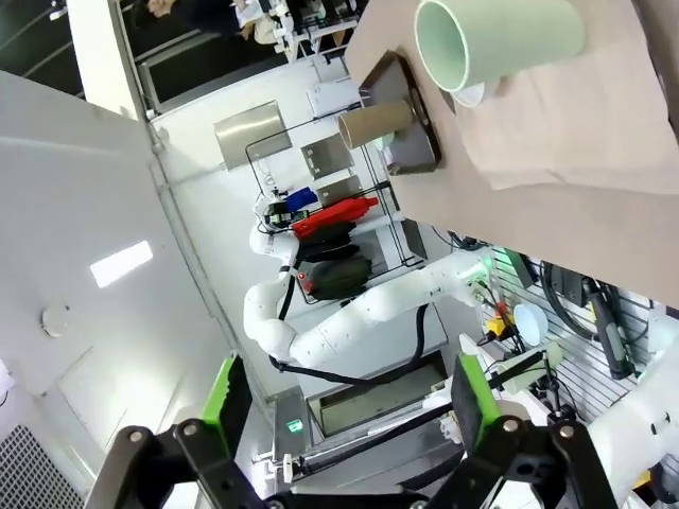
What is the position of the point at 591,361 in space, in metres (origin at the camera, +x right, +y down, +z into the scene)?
(0.548, 0.218, 0.715)

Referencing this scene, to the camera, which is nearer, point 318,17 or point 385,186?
point 318,17

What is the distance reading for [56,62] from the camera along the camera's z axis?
123.36 inches

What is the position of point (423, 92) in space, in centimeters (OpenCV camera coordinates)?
(16.2, -35.0, 72.6)

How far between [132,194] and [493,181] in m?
3.552

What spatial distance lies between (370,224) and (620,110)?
4.326m

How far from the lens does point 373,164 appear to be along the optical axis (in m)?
4.555

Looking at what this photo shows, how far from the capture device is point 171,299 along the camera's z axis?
11.278ft

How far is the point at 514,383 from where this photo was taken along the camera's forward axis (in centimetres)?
81.7

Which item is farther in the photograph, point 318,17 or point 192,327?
point 192,327

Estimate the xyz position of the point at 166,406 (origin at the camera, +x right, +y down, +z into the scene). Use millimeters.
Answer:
(-1359, 1090, 2571)

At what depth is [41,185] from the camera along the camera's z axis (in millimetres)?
1842

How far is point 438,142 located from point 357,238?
12.943ft

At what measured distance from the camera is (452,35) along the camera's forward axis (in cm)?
31.7

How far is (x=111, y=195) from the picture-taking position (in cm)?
281.8

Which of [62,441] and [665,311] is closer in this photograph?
[665,311]

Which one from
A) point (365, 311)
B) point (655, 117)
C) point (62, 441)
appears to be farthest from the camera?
point (62, 441)

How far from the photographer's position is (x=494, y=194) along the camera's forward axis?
0.632 m

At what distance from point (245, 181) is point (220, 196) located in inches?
13.99

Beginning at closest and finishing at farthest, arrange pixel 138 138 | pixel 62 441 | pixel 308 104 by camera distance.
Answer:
pixel 62 441 < pixel 138 138 < pixel 308 104

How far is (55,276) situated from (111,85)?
286.7 cm

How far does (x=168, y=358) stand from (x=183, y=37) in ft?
12.311

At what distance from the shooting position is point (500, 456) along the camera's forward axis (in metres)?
0.083
